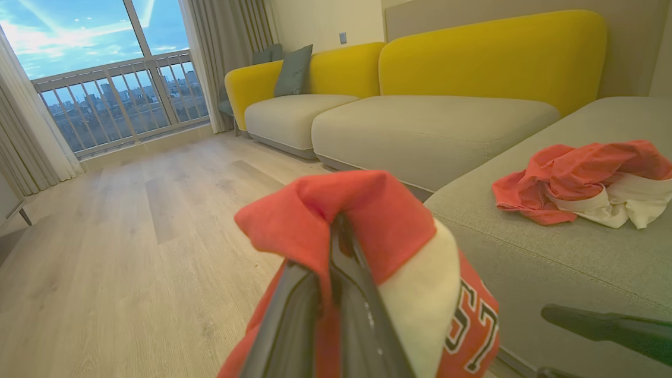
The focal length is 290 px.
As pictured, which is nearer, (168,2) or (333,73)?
(333,73)

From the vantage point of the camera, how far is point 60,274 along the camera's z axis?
1.29m

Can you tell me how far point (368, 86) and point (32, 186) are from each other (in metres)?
3.27

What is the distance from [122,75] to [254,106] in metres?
1.92

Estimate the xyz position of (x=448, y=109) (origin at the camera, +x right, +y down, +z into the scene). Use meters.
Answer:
(0.505, -0.362, 1.306)

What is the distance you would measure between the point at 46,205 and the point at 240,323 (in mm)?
2458

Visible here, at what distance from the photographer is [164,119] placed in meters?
3.61

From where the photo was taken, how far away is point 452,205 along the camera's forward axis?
62.8 cm

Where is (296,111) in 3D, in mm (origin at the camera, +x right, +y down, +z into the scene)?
(-279, -541, 2013)

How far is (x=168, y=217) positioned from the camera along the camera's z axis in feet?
5.46

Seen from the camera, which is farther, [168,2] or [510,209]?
[168,2]

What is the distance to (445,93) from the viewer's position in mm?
1671

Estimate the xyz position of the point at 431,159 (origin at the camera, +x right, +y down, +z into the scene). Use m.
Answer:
(0.371, -0.115, 1.134)

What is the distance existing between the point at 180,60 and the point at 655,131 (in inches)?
168.84

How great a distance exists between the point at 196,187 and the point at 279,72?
1.54 meters

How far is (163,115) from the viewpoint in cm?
359.3

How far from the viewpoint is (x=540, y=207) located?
1.667 ft

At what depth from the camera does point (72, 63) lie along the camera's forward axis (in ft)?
9.79

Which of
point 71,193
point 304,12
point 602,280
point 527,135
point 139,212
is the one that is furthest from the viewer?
point 304,12

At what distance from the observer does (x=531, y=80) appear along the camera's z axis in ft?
4.19

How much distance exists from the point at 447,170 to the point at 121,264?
57.77 inches

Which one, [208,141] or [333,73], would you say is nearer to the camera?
[333,73]

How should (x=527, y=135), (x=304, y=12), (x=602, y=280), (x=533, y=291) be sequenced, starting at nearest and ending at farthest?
(x=602, y=280) → (x=533, y=291) → (x=527, y=135) → (x=304, y=12)
